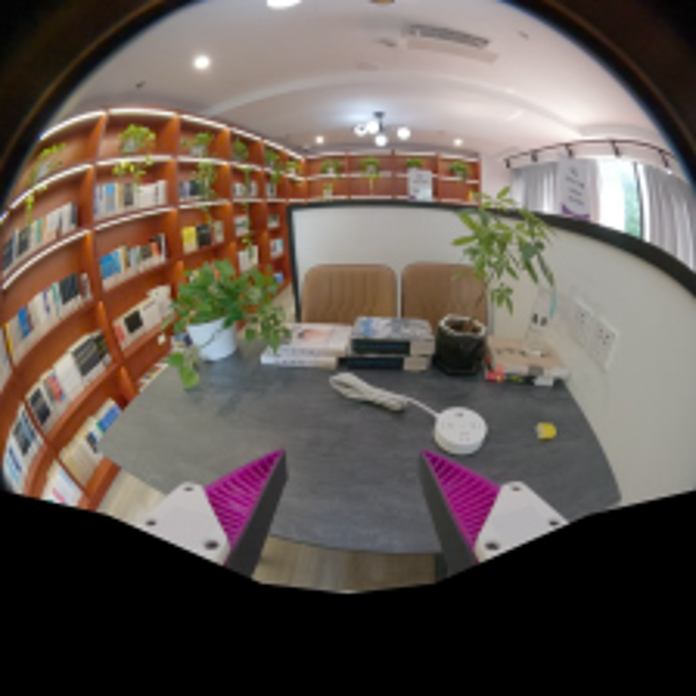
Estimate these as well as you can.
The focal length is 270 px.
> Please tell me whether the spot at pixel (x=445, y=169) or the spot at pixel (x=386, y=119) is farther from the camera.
The spot at pixel (x=445, y=169).
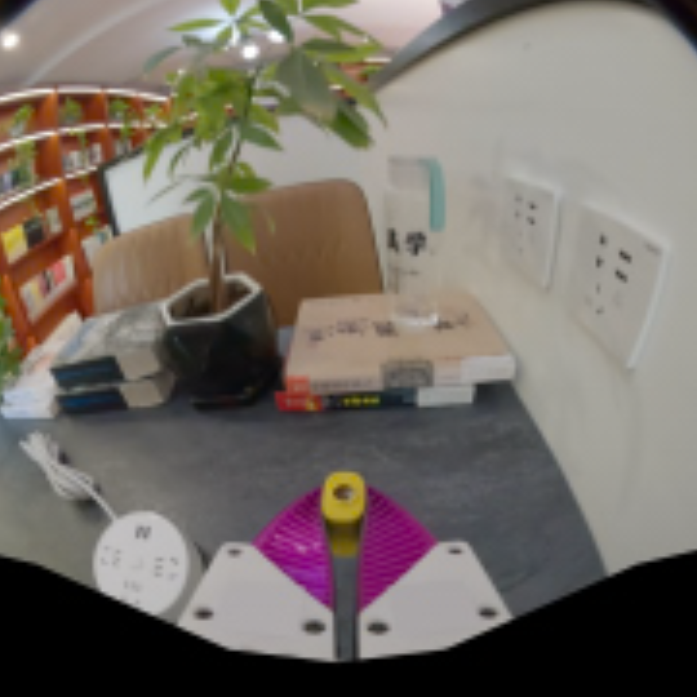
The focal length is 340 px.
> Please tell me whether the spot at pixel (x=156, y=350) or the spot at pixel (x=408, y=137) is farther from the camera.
The spot at pixel (x=408, y=137).
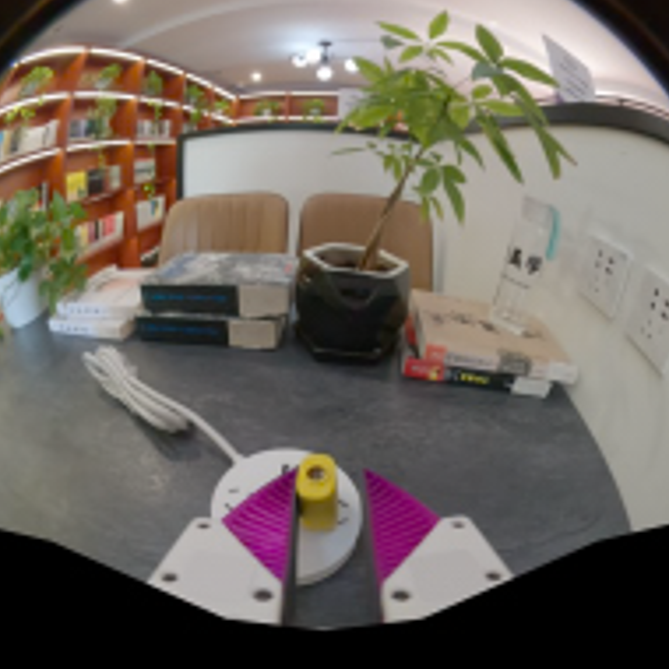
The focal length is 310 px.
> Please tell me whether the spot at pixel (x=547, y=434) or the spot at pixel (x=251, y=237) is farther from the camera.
The spot at pixel (x=251, y=237).
